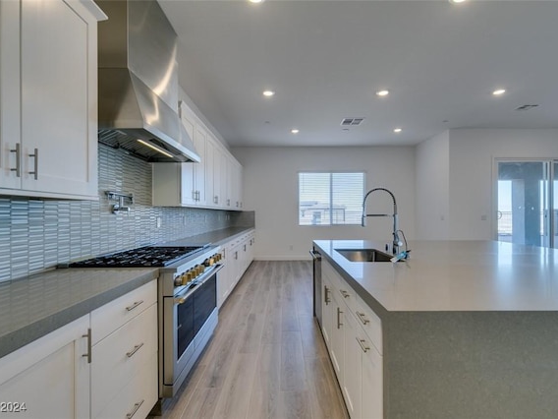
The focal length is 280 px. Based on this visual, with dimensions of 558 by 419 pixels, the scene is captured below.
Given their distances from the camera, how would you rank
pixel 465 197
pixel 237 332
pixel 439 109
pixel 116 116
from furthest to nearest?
pixel 465 197
pixel 439 109
pixel 237 332
pixel 116 116

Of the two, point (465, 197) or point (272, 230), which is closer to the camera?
point (465, 197)

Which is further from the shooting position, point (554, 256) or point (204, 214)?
point (204, 214)

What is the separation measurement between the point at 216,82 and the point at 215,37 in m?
0.91

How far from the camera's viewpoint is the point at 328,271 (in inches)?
89.5

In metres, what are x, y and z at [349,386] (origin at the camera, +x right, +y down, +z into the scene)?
(0.40, 1.00, 1.56)

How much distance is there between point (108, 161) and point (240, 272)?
304cm

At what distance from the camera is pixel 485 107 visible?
4.32 meters

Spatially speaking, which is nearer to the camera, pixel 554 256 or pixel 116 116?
pixel 116 116

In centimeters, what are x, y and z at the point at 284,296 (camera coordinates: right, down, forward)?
(8, 126, 404)

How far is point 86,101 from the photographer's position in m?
1.47

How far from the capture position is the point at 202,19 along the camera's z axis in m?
2.30

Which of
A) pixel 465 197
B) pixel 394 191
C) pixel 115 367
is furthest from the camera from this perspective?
pixel 394 191

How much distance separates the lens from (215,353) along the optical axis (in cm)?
245

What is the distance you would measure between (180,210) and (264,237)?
3.71m

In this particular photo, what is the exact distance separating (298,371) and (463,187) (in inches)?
201

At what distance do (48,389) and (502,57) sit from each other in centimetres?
429

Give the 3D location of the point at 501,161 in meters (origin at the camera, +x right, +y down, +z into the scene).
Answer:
(4.47, -0.95, 5.48)

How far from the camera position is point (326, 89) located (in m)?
3.64

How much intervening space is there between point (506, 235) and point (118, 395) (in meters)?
6.82

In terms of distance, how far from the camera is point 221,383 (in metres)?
2.04

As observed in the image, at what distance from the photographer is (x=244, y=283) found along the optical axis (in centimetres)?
476

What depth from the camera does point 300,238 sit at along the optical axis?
279 inches
